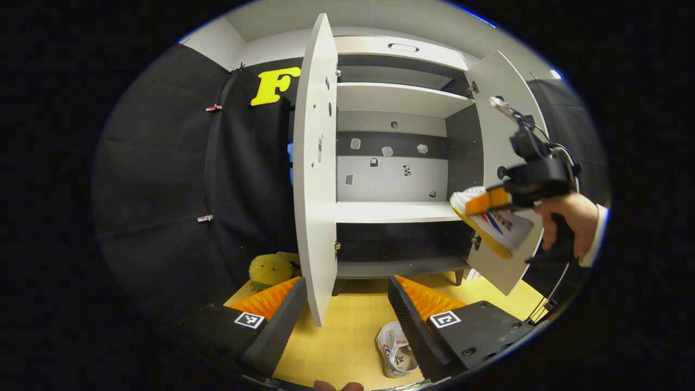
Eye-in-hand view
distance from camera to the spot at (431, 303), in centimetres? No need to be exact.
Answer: 9 centimetres
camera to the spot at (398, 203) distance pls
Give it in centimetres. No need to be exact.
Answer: 66 centimetres
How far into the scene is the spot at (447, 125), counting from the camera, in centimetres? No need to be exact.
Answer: 63 centimetres
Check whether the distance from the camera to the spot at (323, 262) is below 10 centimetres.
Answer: nope
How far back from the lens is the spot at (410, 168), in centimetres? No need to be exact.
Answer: 71 centimetres
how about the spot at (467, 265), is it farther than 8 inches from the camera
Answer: yep
